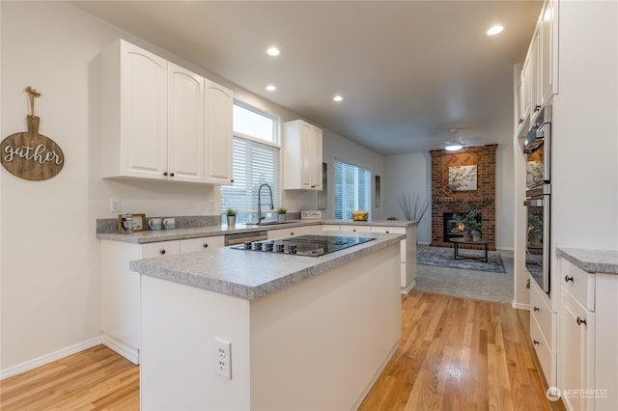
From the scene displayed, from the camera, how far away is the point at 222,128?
3090 millimetres

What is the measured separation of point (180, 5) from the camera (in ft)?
7.38

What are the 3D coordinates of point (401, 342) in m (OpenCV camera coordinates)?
(0.77, 1.14, 2.45)

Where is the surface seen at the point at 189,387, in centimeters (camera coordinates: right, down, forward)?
(-43, 65, 105)

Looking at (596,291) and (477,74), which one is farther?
(477,74)

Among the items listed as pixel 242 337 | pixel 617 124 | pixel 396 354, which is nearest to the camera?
pixel 242 337

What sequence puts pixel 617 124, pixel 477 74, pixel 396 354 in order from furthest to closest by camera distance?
pixel 477 74 > pixel 396 354 > pixel 617 124

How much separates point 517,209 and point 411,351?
1.97 m

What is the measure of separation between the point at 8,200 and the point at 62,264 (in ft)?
1.84

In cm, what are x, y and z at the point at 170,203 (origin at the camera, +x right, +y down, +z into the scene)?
(-138, -2, 293)

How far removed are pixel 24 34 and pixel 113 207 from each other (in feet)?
4.38

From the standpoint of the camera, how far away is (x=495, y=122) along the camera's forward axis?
536 cm

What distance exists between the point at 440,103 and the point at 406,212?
4.78 meters

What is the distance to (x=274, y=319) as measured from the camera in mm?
991

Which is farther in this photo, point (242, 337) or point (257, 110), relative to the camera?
point (257, 110)

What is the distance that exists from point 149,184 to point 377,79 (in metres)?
2.80

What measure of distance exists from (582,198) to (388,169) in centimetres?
759

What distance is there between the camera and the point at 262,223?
3861 mm

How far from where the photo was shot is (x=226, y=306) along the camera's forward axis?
94cm

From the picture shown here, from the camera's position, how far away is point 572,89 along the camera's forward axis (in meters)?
1.60

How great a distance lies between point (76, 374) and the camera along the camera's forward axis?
6.45 ft

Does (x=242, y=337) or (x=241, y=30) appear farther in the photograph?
(x=241, y=30)

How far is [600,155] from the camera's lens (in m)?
1.58
